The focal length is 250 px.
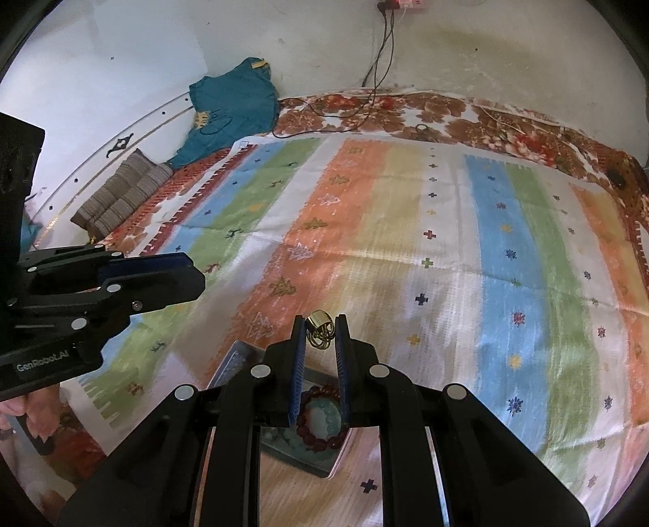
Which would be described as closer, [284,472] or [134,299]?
[134,299]

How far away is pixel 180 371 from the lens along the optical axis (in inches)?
10.86

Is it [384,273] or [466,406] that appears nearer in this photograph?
[466,406]

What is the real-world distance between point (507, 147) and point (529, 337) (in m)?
0.588

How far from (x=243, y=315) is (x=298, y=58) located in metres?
1.026

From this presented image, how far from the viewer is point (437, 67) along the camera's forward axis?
603 mm

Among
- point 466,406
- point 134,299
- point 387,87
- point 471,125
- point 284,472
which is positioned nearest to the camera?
point 466,406

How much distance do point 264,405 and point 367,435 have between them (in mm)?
199

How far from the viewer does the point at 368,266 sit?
0.348 metres

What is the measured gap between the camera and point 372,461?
0.609ft

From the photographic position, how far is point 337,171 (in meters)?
0.524

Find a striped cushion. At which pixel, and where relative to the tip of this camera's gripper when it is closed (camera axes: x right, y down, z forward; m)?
(125, 200), offset (-0.660, -0.251, 0.478)

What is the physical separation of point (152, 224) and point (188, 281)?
60.5cm

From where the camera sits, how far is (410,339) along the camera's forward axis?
270 mm

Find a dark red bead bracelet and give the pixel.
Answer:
(318, 442)

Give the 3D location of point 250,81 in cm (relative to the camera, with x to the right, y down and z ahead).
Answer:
(-32.6, -80.8, 83.8)

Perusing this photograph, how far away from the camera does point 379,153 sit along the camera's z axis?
55.3cm

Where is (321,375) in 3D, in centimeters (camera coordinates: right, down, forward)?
(-0.3, 10.4, 21.9)

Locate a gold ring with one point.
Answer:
[320,328]

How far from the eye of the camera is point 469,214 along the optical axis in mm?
380
